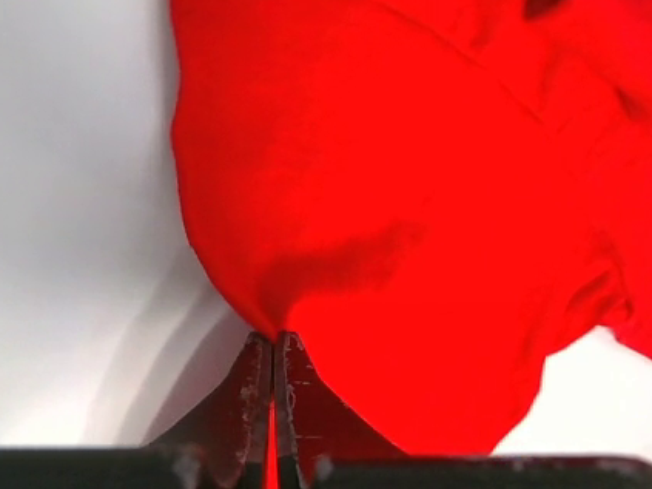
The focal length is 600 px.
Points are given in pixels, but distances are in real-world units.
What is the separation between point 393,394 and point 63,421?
0.100 metres

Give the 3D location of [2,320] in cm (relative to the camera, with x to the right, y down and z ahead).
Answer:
(-7.3, 1.7, 12.9)

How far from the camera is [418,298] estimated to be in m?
0.180

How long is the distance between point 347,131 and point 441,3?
0.035 meters

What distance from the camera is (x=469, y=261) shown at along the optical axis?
186 millimetres

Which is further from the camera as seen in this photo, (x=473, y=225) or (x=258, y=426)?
(x=473, y=225)

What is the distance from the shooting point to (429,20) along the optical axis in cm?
14.3

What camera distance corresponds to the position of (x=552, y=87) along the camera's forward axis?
6.84 inches

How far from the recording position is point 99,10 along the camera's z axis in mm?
113

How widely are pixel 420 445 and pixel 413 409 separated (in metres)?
0.020

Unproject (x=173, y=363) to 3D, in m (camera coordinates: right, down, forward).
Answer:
(-0.041, 0.032, 0.158)

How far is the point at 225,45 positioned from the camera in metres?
0.120

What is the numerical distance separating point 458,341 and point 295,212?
0.086 m

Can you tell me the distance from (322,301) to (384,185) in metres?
0.034

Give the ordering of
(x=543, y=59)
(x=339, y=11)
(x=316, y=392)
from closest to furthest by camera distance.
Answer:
(x=316, y=392)
(x=339, y=11)
(x=543, y=59)

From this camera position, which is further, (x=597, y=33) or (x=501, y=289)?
(x=501, y=289)

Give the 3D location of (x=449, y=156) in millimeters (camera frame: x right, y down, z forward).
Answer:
(32, -23, 165)

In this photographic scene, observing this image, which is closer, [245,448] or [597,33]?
[245,448]

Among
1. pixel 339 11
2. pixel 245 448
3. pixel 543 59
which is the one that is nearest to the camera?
pixel 245 448

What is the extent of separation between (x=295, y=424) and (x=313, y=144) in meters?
0.072

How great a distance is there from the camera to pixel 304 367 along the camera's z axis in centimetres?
11.7

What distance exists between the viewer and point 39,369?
0.140m

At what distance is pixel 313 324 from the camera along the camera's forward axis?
15.9 cm
